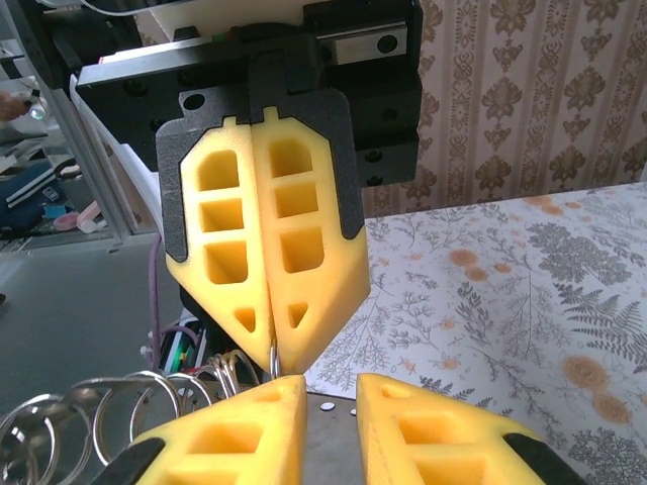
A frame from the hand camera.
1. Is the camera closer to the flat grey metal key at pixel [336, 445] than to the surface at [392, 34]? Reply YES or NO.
NO
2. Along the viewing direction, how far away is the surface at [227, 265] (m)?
0.104 metres
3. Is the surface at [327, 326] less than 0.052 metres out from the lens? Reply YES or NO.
NO
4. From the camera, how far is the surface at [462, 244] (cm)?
59.9 centimetres
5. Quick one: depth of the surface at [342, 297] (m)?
0.099 metres
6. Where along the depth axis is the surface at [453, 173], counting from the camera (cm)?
73.9 centimetres
